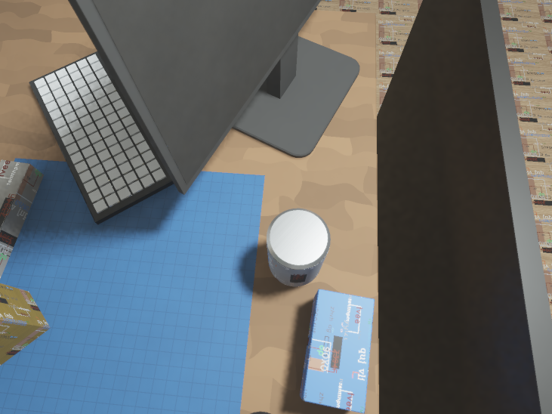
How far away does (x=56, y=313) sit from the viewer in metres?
0.51

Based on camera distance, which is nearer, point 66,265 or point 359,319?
point 359,319

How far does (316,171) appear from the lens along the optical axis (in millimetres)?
593

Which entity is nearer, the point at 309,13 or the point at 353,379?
the point at 353,379

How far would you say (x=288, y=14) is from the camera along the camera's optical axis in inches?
18.89

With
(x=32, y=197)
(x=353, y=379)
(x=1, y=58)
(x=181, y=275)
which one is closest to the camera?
(x=353, y=379)

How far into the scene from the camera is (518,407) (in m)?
0.33

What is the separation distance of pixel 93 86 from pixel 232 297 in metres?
0.42

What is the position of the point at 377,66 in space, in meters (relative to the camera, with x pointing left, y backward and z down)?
(-0.421, -1.603, -0.584)

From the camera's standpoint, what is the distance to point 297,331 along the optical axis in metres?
0.50

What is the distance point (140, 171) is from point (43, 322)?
24.2 centimetres

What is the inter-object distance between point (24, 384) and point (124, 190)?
0.919 ft

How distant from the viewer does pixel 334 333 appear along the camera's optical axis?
1.430 ft

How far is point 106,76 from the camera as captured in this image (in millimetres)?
645

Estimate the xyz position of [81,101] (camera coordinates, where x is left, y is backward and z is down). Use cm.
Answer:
(31.9, -62.6, -17.3)

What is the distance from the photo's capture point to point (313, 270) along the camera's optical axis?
45.3 cm

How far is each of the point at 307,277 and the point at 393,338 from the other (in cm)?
32.1

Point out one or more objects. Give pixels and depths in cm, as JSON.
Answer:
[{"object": "monitor", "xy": [216, 65], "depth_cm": 37.5}, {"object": "keyboard", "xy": [100, 137], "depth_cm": 59.9}, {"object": "box", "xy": [1, 218], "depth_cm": 52.5}]
